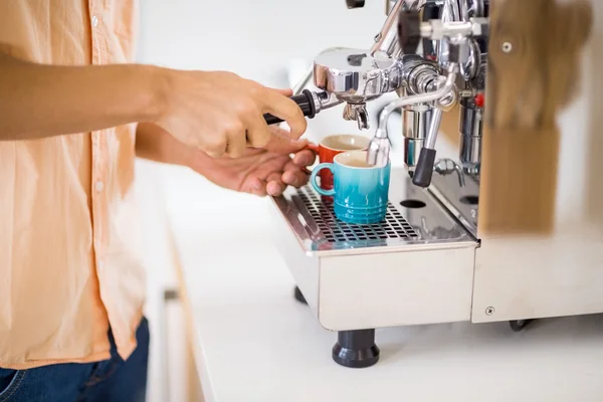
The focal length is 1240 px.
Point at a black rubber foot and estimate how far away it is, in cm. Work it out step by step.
Position in the image: (356, 349)
Edge pixels: (333, 350), (378, 348)
Size in pixels = sqrt((378 - 333)^2 + (350 - 348)^2) = 45 px
True size: about 4.1 cm
Distance from the camera = focal length * true size / size in pixels = 1240 * 4.1 / 45 = 113.0 cm
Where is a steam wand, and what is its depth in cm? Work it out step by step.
Position in the image: (425, 156)
Edge pixels: (382, 166), (457, 63)
Size in pixels = sqrt((457 - 382)^2 + (166 - 63)^2) = 127 px
True size: about 10.8 cm
Distance from the camera = focal length * true size / size in pixels = 1240 * 10.8 / 127 = 105.4 cm
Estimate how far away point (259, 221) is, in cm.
146.3
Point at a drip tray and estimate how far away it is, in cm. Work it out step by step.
Position in the image: (387, 234)
Edge pixels: (282, 218), (475, 240)
Size in pixels = sqrt((475 - 282)^2 + (240 - 218)^2) = 194 px
True size: about 18.0 cm
Distance from the camera = focal length * true size / size in pixels = 1240 * 18.0 / 194 = 115.1 cm
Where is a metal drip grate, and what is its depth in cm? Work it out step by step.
Position in the image: (351, 230)
Edge pixels: (306, 207), (417, 236)
Size in pixels = sqrt((417 - 306)^2 + (236 - 207)^2) = 115 px
True size: about 10.7 cm
Distance from the camera = focal length * true size / size in pixels = 1240 * 10.7 / 115 = 115.4 cm
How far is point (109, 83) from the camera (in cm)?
103.4
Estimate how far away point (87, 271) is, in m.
1.192
